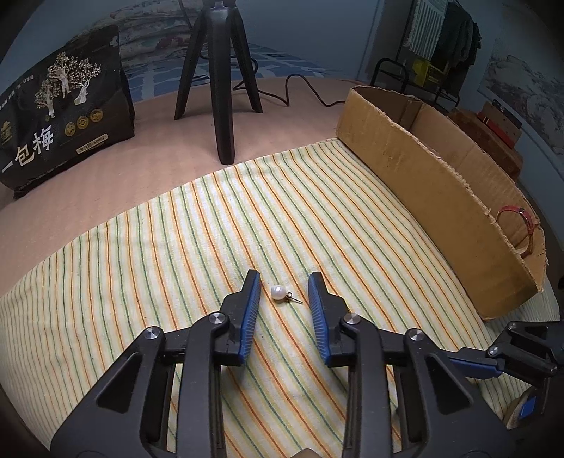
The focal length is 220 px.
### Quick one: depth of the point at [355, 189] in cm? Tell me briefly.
Roughly 17.9 cm from the viewpoint.

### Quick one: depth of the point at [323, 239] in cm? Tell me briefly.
Roughly 14.4 cm from the viewpoint.

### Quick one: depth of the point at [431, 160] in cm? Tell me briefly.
Roughly 12.4 cm from the viewpoint.

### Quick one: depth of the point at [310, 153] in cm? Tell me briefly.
Roughly 20.5 cm from the viewpoint.

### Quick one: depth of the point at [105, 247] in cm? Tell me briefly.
Roughly 11.4 cm from the viewpoint.

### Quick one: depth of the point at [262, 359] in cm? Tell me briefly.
Roughly 9.4 cm from the viewpoint.

